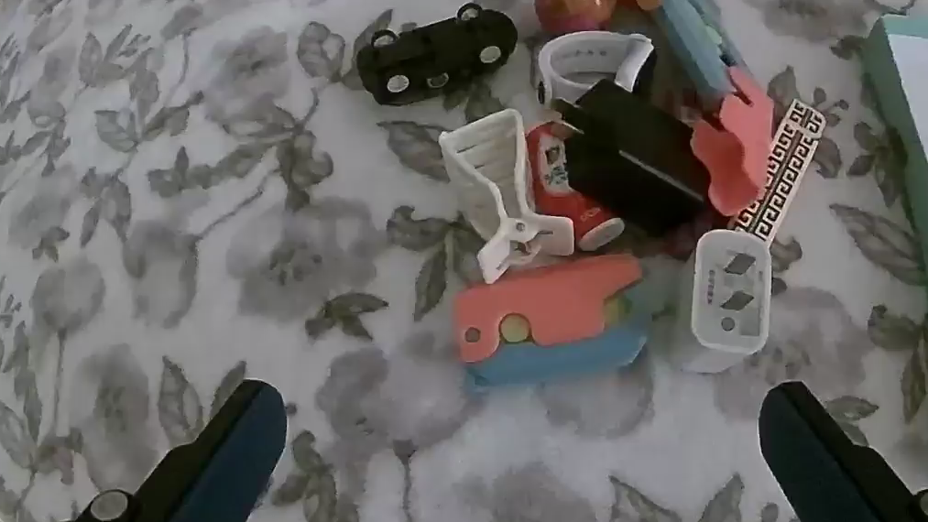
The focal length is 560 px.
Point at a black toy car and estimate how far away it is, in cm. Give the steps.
Position in the image: (434, 51)
Opposite edges: (358, 74), (516, 34)
Apparent size = sqrt((516 - 358)^2 + (74 - 34)^2) = 163 px
Real size ≈ 7.5 cm
Depth = focal length * real size / apparent size = 560 * 7.5 / 163 = 25.8 cm
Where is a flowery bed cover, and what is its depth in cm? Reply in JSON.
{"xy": [156, 164], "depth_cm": 26.6}
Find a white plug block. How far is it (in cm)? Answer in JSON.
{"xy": [727, 305], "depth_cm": 17.4}
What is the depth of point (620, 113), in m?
0.20
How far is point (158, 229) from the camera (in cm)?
25.0
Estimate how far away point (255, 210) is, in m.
0.25
